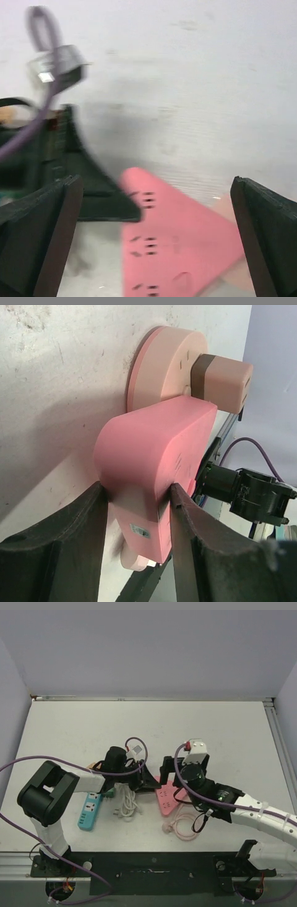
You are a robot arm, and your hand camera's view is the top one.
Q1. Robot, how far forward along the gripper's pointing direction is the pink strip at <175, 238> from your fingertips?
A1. 1.2 cm

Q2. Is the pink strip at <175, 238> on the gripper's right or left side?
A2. right

